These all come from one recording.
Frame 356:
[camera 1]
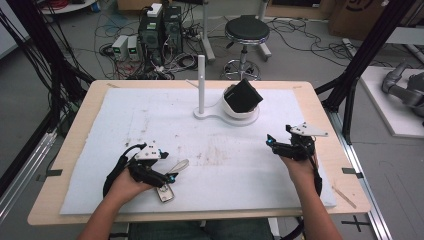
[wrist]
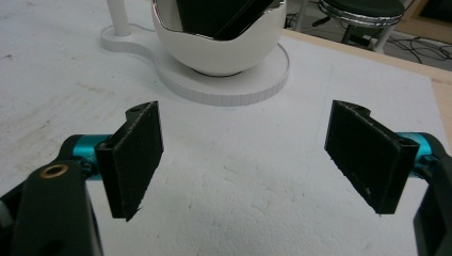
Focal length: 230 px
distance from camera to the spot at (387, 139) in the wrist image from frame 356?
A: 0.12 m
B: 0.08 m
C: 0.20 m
B
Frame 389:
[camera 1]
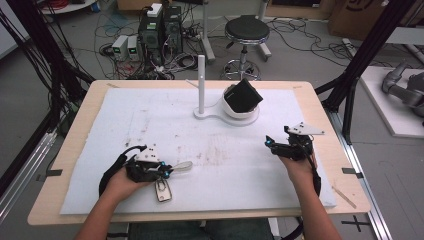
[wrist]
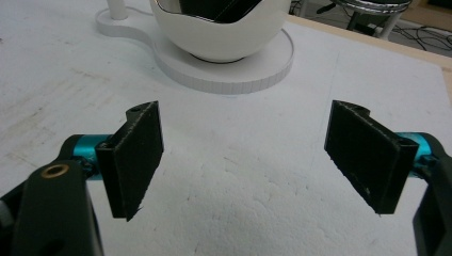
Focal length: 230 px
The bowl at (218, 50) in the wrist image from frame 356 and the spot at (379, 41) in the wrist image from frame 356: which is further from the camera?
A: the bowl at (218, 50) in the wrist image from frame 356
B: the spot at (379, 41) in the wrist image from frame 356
B
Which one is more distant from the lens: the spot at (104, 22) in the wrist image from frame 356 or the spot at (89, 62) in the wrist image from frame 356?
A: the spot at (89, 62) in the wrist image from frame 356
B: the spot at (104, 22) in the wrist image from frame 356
B
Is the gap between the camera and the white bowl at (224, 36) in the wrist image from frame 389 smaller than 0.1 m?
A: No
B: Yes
A
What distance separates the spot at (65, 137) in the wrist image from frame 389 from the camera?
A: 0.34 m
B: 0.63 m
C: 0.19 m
C
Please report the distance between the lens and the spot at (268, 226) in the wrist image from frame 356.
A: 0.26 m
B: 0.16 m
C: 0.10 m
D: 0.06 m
B
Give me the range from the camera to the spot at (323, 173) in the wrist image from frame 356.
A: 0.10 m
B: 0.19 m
B
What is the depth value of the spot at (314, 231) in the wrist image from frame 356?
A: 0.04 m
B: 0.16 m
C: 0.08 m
B
